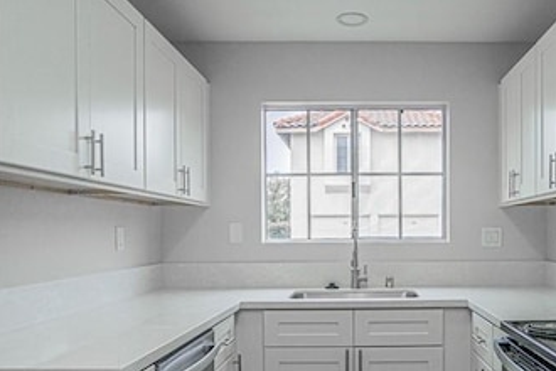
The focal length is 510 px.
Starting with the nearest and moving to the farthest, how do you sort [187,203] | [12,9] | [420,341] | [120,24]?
1. [12,9]
2. [120,24]
3. [420,341]
4. [187,203]

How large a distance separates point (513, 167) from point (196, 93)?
186 cm

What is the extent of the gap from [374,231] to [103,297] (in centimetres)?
169

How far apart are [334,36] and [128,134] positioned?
156 centimetres

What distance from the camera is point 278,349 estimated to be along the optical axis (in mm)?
2556

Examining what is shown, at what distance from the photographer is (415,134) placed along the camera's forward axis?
10.9ft

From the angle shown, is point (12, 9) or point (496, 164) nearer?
point (12, 9)

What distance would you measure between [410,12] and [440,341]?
68.4 inches

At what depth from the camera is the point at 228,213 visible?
3.31 meters

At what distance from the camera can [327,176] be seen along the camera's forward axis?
3.38 m

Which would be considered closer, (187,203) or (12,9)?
(12,9)

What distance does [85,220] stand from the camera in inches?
95.5

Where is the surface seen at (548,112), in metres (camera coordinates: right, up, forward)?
(1.23, 0.33, 2.27)

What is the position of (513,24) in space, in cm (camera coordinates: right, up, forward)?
(135, 91, 289)

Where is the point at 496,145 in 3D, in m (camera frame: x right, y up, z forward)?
(1.39, 0.25, 3.17)

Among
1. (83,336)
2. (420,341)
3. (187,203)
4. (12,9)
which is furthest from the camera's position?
(187,203)

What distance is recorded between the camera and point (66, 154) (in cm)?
168

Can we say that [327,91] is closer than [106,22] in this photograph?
No

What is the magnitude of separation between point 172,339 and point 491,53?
2.63 meters

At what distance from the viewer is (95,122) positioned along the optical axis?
1.88 meters

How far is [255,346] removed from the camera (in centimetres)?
257

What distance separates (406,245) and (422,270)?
0.18 metres

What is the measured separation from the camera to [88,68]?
6.06 feet
